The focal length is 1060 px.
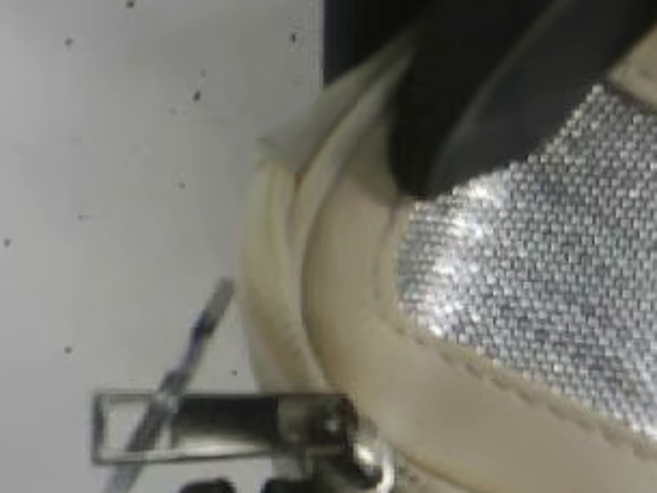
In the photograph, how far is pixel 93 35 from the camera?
0.26 meters

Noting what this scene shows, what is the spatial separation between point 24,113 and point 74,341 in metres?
0.06

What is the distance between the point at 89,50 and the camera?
0.26 m

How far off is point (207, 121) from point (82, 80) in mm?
33

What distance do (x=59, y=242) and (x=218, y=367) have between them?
4.9cm

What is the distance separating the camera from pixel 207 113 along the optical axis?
0.26 metres

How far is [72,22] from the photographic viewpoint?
0.26 m

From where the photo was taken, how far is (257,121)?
0.26m

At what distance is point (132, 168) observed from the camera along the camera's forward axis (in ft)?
0.83

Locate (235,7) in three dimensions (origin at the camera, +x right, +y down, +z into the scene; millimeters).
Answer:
(-23, -59, 263)

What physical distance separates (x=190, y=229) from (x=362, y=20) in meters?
0.14

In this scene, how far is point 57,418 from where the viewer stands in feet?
0.78

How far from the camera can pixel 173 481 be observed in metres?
0.24

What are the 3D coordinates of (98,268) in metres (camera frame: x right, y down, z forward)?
(-0.054, 0.005, 0.246)

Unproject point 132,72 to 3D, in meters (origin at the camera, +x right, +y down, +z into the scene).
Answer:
(-0.048, -0.043, 0.258)

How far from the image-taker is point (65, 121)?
0.836ft
